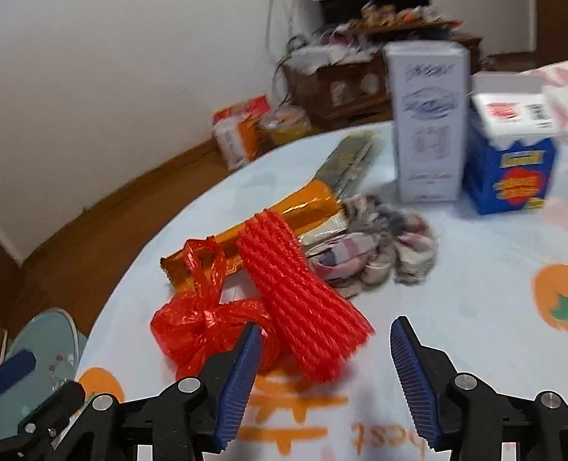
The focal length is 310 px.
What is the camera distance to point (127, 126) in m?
1.687

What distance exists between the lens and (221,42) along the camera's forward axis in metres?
1.603

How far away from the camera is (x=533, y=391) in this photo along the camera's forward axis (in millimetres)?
108

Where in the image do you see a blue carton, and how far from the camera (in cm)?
(510, 172), 18.4 cm

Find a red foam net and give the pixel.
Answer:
[307,301]

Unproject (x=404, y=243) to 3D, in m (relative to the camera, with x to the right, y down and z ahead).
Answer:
(0.081, 0.008, 0.197)

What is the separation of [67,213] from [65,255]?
339mm

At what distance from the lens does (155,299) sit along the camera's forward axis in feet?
0.785

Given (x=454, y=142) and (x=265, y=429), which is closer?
(x=265, y=429)

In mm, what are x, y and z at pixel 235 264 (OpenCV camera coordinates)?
(-37, 25, 227)

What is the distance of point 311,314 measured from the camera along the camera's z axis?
0.470 ft

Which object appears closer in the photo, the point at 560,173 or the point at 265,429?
the point at 265,429

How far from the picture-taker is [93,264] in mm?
1469

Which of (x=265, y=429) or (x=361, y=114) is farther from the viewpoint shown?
(x=361, y=114)

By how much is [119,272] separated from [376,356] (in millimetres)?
1477

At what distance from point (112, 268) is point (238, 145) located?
0.925 m

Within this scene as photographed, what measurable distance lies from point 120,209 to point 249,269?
6.337ft

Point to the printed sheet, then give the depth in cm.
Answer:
(500, 321), 14.8 cm

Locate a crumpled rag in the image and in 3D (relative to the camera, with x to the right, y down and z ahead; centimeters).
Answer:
(376,247), at (5.9, 1.0, 18.9)

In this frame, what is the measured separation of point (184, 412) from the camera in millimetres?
64

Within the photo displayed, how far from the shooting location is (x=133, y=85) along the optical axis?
1.557 m

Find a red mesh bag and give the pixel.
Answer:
(198, 326)

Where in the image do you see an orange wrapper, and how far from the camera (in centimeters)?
(297, 207), 23.4 centimeters
